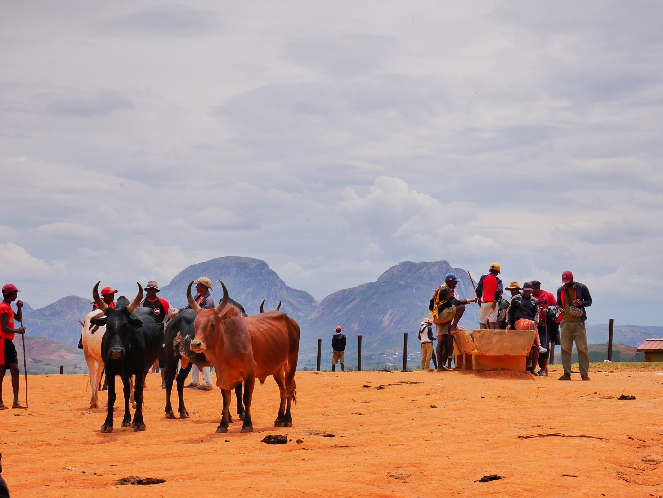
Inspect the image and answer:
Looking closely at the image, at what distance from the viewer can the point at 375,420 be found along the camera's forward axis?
1246 cm

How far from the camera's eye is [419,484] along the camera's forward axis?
7465 millimetres

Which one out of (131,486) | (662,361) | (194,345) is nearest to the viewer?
(131,486)

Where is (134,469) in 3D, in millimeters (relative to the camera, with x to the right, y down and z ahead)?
(-2144, 2405, 8367)

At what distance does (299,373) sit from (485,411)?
8.43 meters

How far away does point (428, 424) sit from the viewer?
1159 cm

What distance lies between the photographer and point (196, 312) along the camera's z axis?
1171cm

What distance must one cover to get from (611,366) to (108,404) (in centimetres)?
1721

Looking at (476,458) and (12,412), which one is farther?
(12,412)

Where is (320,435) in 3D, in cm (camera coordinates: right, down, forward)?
(-16, 261, 1076)

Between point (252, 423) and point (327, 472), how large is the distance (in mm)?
4671

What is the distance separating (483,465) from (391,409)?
221 inches

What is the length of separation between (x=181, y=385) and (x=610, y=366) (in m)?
15.6

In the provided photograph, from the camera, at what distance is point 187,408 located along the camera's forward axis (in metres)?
14.5

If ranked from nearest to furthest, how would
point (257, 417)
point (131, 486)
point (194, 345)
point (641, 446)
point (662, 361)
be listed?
point (131, 486) < point (641, 446) < point (194, 345) < point (257, 417) < point (662, 361)

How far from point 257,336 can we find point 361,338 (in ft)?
61.6

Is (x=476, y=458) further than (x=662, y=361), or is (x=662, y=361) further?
(x=662, y=361)

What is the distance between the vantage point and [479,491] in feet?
23.3

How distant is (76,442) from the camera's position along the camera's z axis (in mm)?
10719

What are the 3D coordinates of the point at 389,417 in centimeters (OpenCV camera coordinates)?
(96, 281, 1282)

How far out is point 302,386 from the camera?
17.3 m

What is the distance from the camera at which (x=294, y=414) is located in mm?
13430

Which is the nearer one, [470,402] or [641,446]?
[641,446]
